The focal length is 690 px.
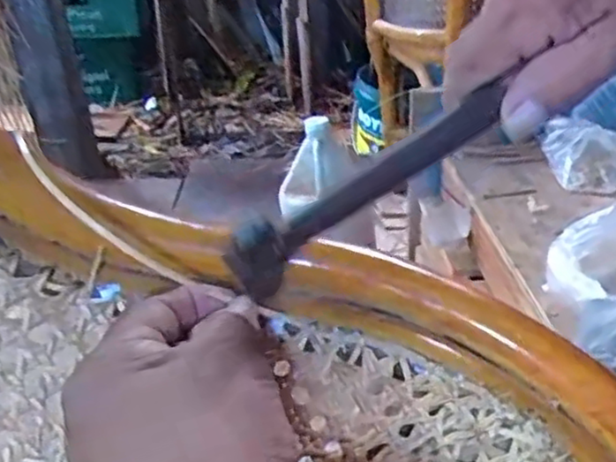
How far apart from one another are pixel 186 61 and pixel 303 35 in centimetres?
60.1

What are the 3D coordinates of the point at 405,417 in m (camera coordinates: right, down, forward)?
(0.037, 0.070, 0.255)

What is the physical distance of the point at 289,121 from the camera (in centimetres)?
251.5

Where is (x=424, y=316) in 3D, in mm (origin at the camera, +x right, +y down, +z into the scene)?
(48, 35, 281)

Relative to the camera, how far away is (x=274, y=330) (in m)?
0.288

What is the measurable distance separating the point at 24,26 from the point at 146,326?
1522 millimetres

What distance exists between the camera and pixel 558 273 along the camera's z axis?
54.2 cm

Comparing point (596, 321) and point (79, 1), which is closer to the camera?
point (596, 321)

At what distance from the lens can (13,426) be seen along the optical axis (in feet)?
0.921

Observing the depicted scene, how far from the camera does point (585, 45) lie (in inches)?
9.49

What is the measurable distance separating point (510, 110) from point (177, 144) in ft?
7.440

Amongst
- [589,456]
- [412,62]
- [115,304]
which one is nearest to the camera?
[589,456]

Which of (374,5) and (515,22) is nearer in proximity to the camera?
(515,22)

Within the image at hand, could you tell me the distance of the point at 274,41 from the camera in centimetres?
286.5

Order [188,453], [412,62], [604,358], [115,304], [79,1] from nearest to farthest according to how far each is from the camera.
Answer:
[188,453]
[115,304]
[604,358]
[412,62]
[79,1]

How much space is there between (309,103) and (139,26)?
72.8 centimetres

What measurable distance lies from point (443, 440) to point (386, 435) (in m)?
0.021

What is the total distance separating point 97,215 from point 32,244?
0.027 m

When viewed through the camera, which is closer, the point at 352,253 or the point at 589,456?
the point at 589,456

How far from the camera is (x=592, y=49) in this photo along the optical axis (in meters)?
0.240

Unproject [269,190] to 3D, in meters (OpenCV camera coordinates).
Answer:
(-0.091, -0.099, 1.694)

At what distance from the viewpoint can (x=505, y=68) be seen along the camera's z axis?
10.06 inches

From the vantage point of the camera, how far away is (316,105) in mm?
2606
